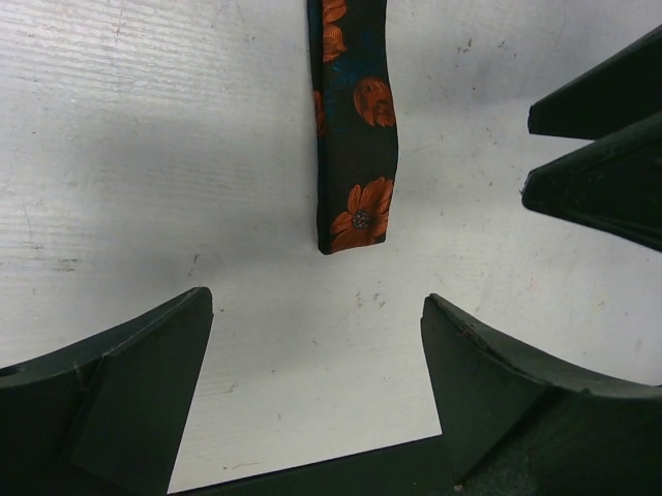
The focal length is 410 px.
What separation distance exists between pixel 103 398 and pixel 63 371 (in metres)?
0.011

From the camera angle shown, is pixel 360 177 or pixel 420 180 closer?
pixel 360 177

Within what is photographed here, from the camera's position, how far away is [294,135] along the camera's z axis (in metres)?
0.194

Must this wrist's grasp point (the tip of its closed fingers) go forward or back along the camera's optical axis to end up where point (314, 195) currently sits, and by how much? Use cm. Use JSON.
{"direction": "forward", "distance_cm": 5.9}

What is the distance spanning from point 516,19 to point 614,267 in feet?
0.760

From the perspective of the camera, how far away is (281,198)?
20.2cm

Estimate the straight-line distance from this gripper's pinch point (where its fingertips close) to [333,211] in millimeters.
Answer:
53

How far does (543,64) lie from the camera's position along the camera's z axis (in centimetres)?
24.3

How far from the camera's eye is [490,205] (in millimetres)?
261

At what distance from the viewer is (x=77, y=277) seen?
17.4 centimetres

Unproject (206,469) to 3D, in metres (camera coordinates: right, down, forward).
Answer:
(-0.071, 0.126, 0.233)

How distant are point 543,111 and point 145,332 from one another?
196mm

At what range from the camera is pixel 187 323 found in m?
0.123

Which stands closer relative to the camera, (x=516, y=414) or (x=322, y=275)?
(x=516, y=414)

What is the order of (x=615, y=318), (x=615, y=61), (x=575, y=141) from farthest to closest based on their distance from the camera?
(x=615, y=318) → (x=575, y=141) → (x=615, y=61)

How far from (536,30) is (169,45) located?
0.203 m

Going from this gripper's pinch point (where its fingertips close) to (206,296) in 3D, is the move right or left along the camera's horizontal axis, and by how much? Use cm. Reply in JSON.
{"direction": "left", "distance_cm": 3.8}

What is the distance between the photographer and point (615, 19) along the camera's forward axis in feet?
0.840

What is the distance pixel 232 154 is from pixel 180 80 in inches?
1.44

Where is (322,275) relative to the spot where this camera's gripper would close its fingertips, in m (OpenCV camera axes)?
(0.001, -0.005, 0.075)

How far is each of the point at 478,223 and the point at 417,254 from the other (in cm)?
4.9

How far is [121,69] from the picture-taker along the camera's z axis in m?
0.157

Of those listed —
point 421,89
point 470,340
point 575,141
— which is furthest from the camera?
point 575,141

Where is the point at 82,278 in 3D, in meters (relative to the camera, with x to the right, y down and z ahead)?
(-0.107, 0.011, 0.175)

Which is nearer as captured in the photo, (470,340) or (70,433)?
(70,433)

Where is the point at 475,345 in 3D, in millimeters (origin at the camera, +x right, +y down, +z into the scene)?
(33, 21, 92)

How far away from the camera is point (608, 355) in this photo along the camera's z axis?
0.385 meters
